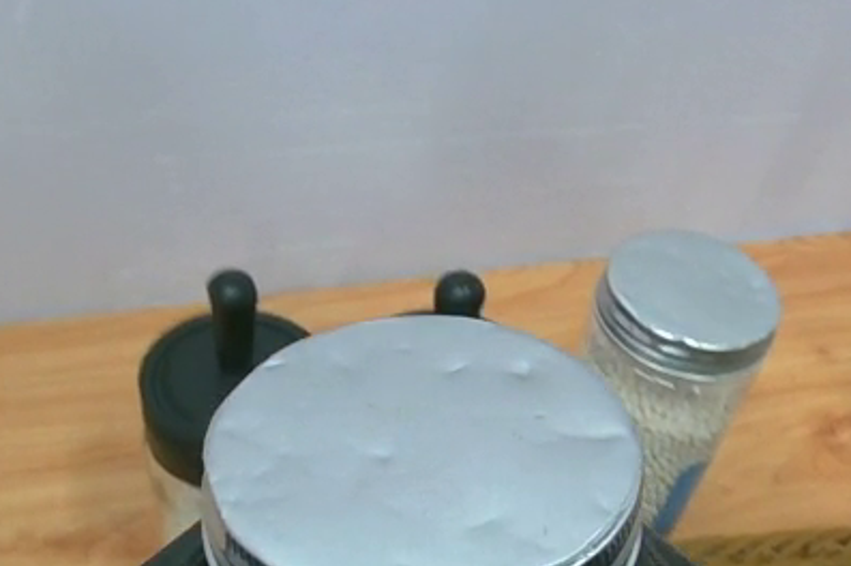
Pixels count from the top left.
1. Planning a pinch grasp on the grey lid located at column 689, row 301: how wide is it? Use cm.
~5.5 centimetres.
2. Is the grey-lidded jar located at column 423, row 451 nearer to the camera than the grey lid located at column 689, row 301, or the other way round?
The grey-lidded jar.
